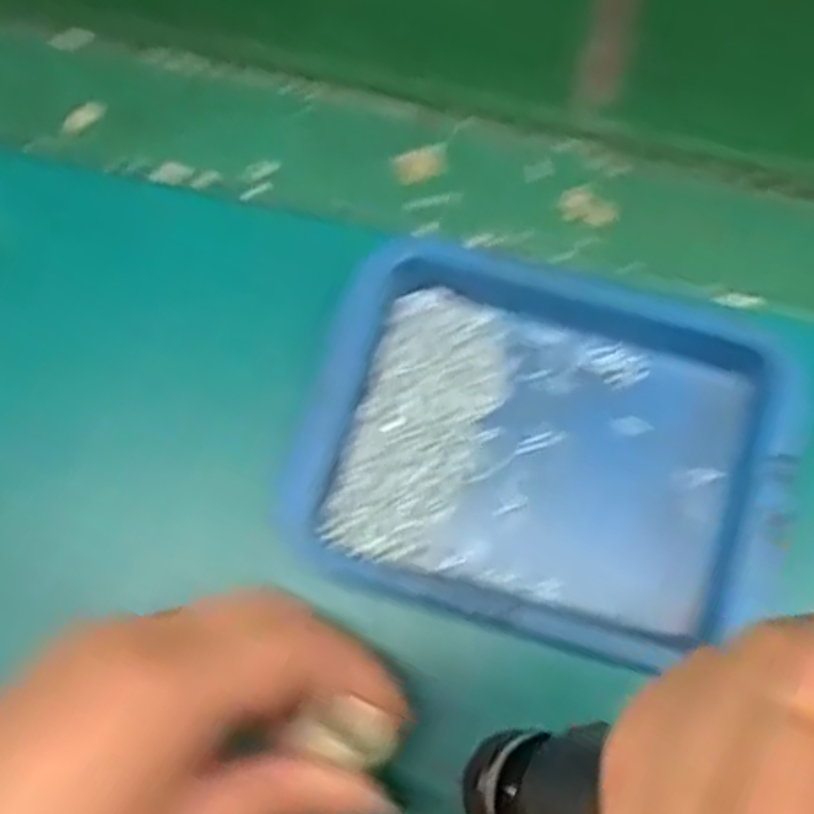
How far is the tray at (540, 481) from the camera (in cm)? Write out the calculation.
Endpoints: (314, 390), (785, 524)
Actual size: about 16.7 cm
Size in pixels = sqrt((785 - 314)^2 + (524 - 390)^2) = 490 px
Focal length: about 1070 px
Depth = focal length * actual size / size in pixels = 1070 * 16.7 / 490 = 36.5 cm
